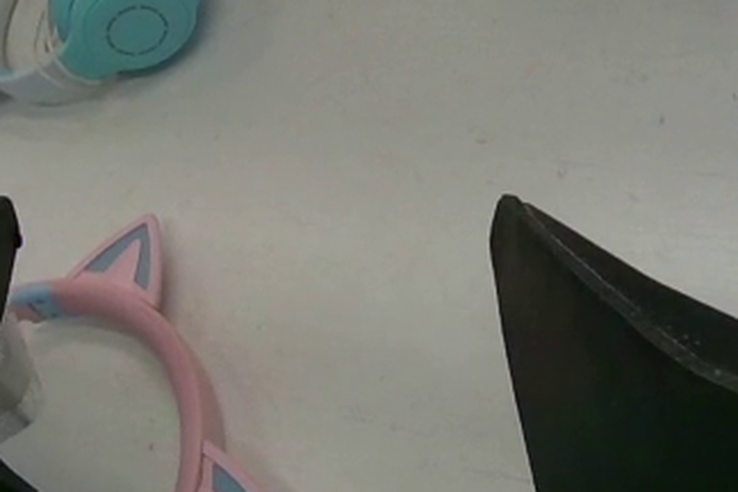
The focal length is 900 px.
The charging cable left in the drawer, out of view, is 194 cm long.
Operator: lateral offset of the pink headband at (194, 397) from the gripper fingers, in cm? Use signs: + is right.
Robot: -3.4
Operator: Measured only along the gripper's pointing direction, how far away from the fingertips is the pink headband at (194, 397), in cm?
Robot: 6.8
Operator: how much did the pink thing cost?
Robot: can't tell from the photo
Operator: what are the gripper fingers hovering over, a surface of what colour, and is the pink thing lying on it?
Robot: off-white surface, yes, pink thing's on it
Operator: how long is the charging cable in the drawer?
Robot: It's 194 cm long.
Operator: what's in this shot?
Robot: A pink cat-ear headband and part of some teal headphones lie on a whitish surface, with black gripper fingers at the edges.
